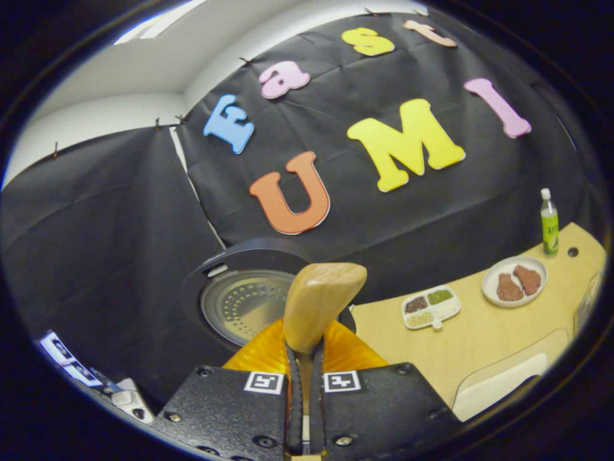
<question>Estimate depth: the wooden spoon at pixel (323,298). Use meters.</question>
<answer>Estimated at 0.094 meters.</answer>
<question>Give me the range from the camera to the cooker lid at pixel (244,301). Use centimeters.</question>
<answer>About 27.5 centimeters.</answer>
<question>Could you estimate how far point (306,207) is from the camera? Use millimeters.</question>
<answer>The camera is 819 millimeters from point (306,207).</answer>
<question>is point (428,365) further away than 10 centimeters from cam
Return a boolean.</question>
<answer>true</answer>
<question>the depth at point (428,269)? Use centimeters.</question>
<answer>Roughly 68.8 centimeters.</answer>
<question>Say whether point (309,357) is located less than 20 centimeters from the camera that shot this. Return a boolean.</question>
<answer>true</answer>
